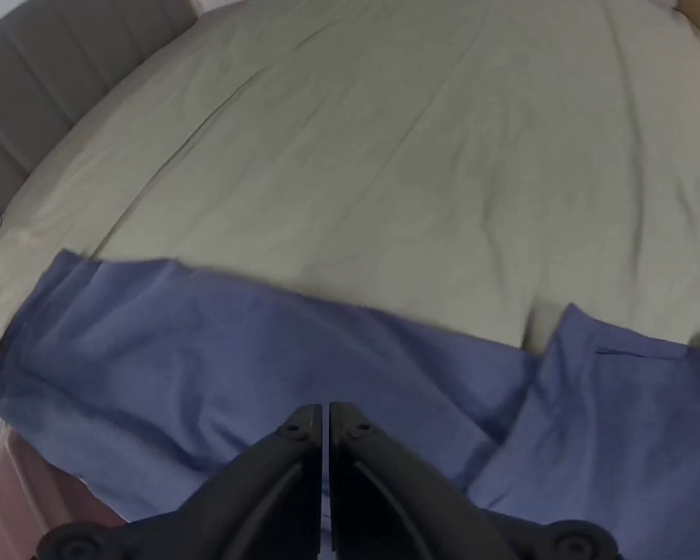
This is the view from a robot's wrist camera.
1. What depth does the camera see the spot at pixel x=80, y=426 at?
202 millimetres
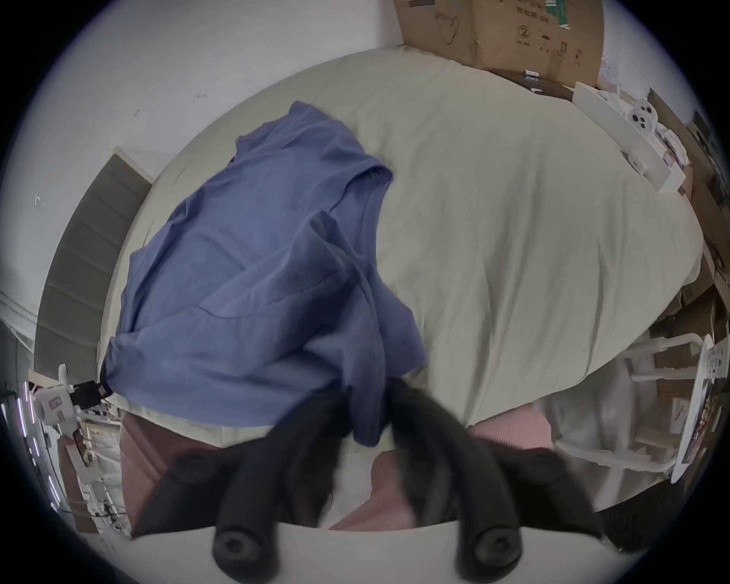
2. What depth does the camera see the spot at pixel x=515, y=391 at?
112 millimetres
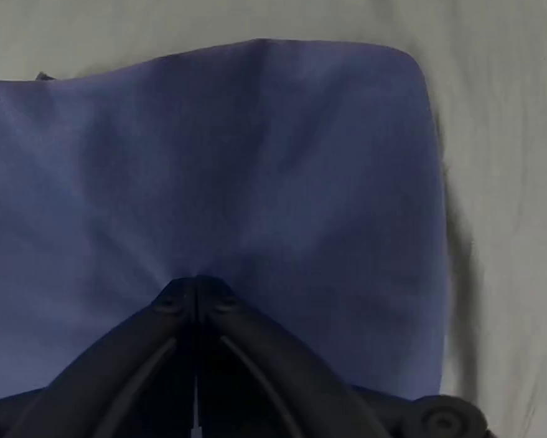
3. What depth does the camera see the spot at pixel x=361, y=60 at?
132 millimetres
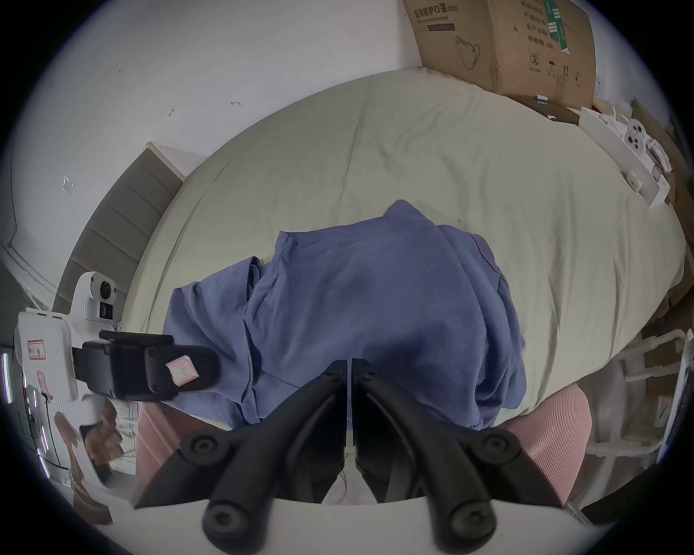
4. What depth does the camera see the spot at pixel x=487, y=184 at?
190 millimetres
